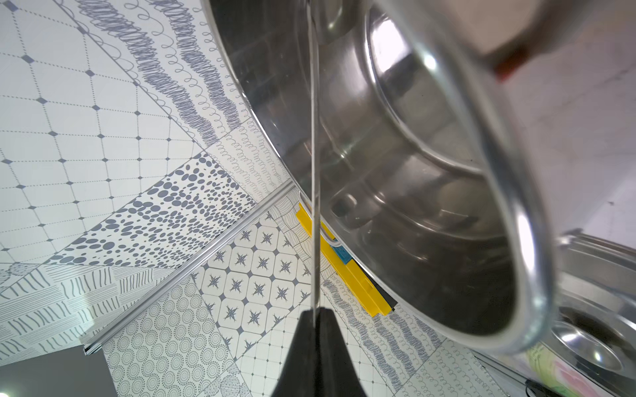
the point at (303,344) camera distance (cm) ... 7.3
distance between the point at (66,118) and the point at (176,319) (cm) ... 69.2
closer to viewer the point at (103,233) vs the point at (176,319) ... point at (103,233)
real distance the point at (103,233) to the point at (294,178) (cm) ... 43.9
